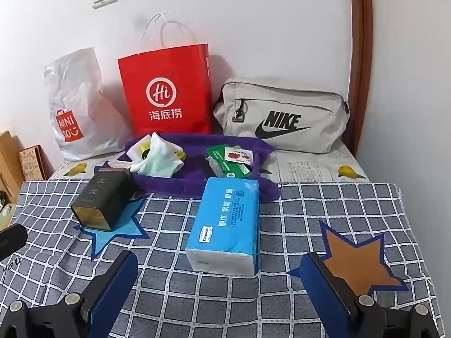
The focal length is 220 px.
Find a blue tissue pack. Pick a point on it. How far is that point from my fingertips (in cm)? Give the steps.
Where the fingertips would meet: pixel (221, 253), depth ≈ 12.9 cm
Blue tissue pack: pixel (223, 239), depth ≈ 27.7 cm
Forward = object depth - fingertip depth = 27.7 - 12.9 = 14.8 cm
Right of the fingertips ≈ 0.4 cm
Down from the fingertips ≈ 2.3 cm
Distance = √(forward² + right² + down²) = √(14.8² + 0.4² + 2.3²) = 15.0 cm
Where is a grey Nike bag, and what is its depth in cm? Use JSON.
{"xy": [287, 114], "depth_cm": 51.4}
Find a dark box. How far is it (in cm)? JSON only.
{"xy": [101, 202], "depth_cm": 34.7}
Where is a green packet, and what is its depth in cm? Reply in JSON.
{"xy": [231, 170], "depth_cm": 45.6}
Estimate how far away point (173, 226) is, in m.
0.38
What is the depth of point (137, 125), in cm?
60.5
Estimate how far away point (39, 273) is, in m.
0.28
